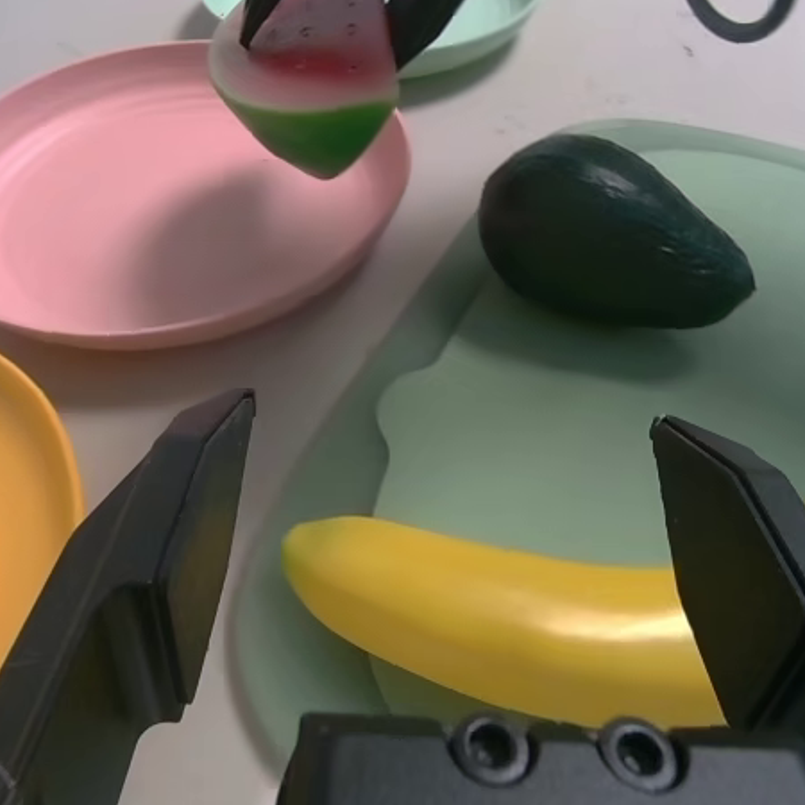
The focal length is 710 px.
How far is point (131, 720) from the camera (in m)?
0.08
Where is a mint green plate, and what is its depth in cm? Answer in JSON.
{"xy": [508, 410], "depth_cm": 24.4}
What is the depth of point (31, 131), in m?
0.32
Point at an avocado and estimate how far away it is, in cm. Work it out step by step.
Location: (587, 231)
Opposite edges: (510, 160), (690, 327)
Size in pixels = sqrt((690 - 510)^2 + (327 - 160)^2) = 246 px
True size ≈ 8.4 cm
Distance = focal length * true size / size in pixels = 710 * 8.4 / 246 = 24.2 cm
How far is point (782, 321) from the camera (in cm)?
26.7
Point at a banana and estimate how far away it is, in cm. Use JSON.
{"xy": [544, 637], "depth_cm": 15.2}
